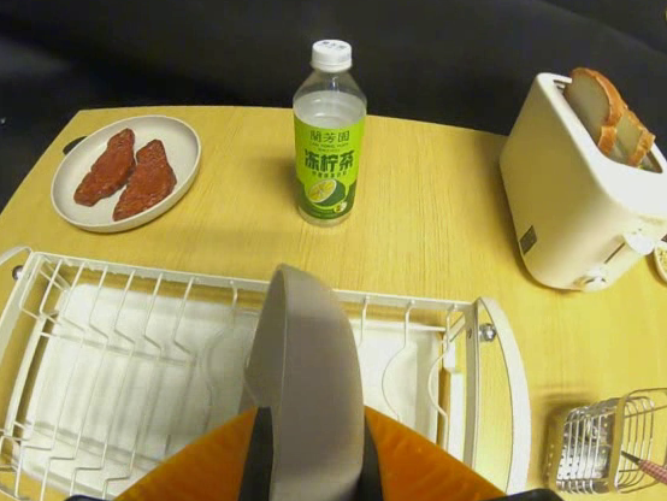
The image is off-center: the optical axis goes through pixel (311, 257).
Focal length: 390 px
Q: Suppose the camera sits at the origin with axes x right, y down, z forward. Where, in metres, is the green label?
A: (0.010, -0.107, 0.311)
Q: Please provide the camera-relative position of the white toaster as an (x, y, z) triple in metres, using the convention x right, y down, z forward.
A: (0.233, -0.047, 0.260)
